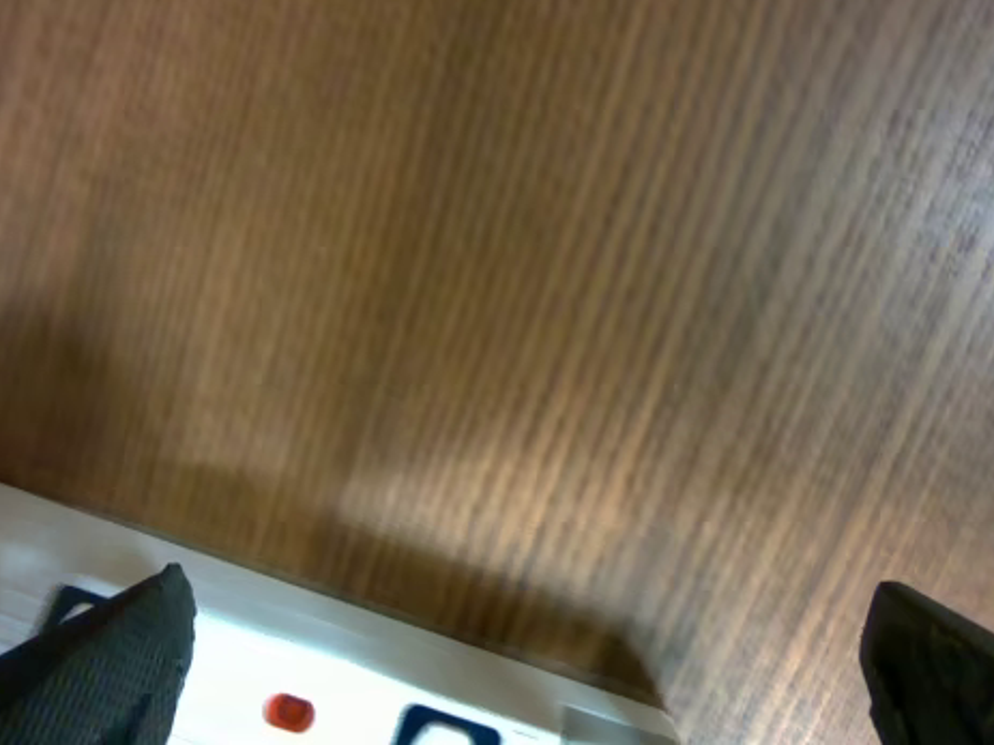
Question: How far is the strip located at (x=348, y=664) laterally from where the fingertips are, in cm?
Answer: Centering the tool tip on the strip located at (x=348, y=664) calls for a sideways translation of 2.7cm left.

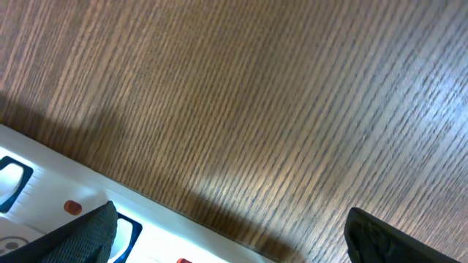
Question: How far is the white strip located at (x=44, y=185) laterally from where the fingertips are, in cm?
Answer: Centering the tool tip on the white strip located at (x=44, y=185) calls for a sideways translation of 8.1cm left.

